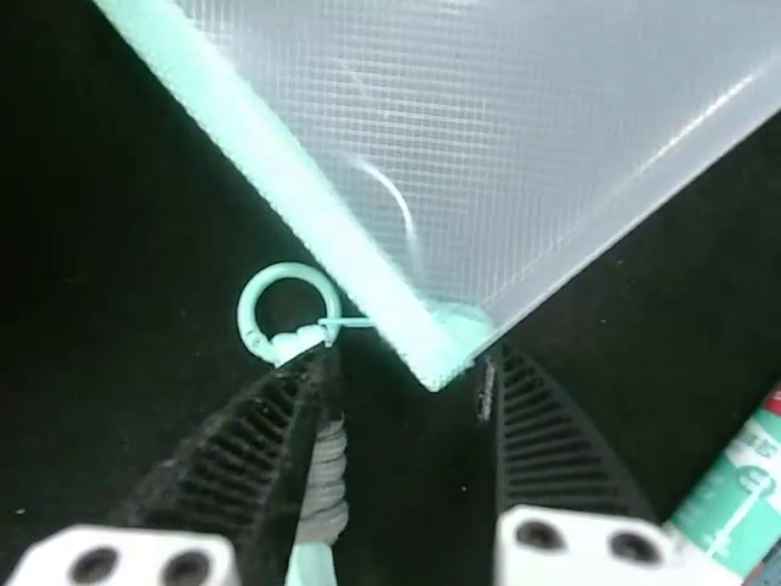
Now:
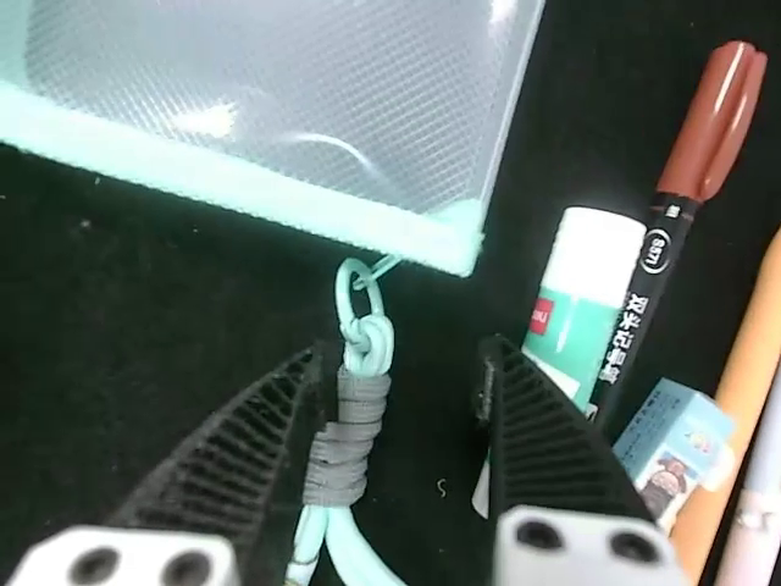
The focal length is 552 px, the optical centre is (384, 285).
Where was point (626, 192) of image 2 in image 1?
out of view
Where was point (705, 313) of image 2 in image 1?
out of view
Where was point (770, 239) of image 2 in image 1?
out of view
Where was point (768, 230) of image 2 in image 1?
out of view
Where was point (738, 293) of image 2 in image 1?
out of view
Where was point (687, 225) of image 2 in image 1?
out of view
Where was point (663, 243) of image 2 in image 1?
out of view
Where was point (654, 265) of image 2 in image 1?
out of view
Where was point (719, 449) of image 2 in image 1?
out of view
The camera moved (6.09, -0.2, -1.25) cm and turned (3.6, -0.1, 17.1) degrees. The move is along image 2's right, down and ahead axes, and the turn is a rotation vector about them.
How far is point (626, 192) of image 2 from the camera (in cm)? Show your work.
Same point in image 1: out of view, so can't triangulate
Estimated depth ≈ 15.3 cm
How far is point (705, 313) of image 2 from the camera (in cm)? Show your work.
Same point in image 1: out of view, so can't triangulate
Estimated depth ≈ 15.8 cm
